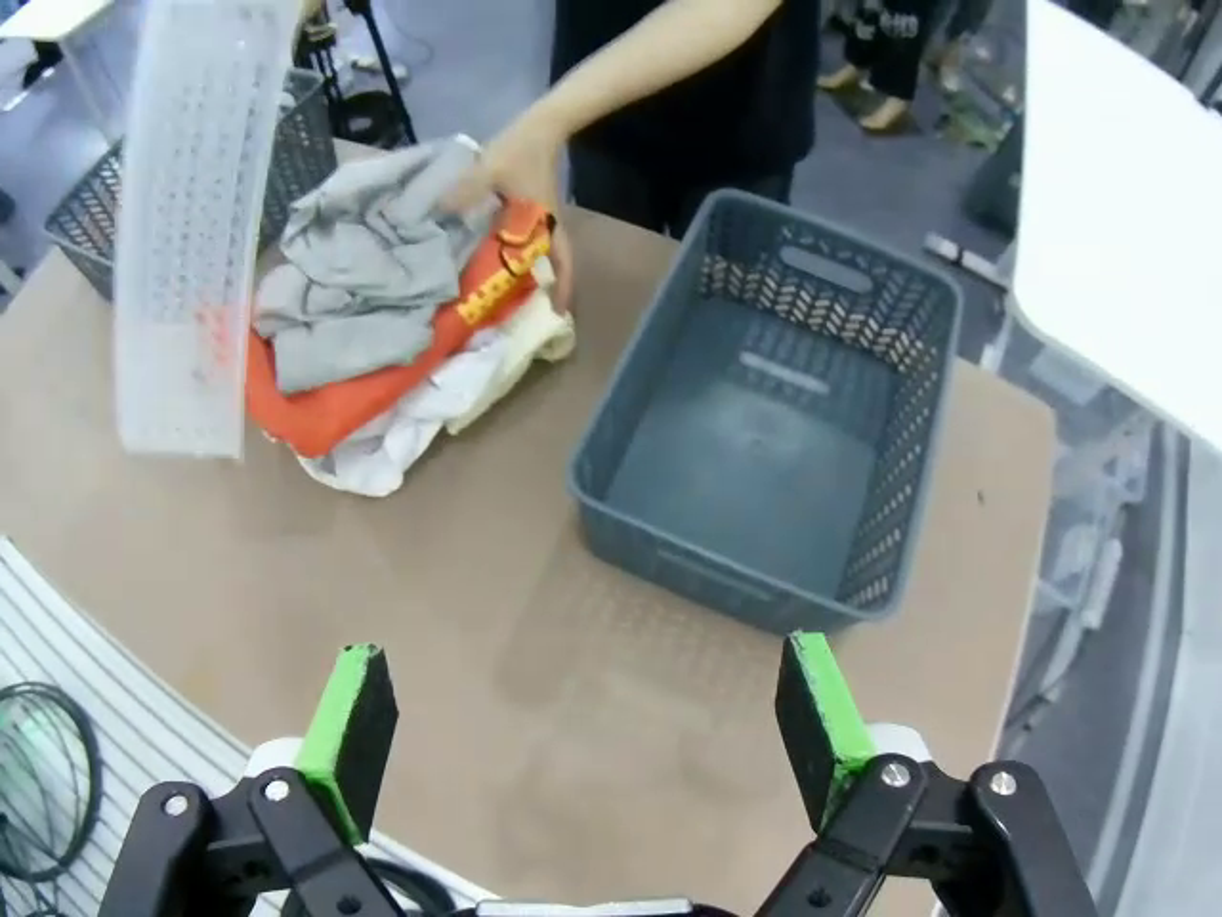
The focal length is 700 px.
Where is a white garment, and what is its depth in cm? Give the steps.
Location: (367, 467)
Opposite edges: (328, 487), (570, 318)
Apparent span = √((570 - 328)² + (487 - 318)²) = 295 px
True span ≈ 23.9 cm
Depth = focal length · true span / apparent span = 700 · 23.9 / 295 = 56.7 cm
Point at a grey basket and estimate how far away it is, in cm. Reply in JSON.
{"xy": [753, 459], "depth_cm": 56.8}
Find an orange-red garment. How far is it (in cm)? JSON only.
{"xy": [319, 419], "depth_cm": 47.2}
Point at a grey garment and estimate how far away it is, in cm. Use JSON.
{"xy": [371, 249], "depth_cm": 48.3}
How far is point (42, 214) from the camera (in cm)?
191.7
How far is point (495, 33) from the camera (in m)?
2.307
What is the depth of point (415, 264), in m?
0.471
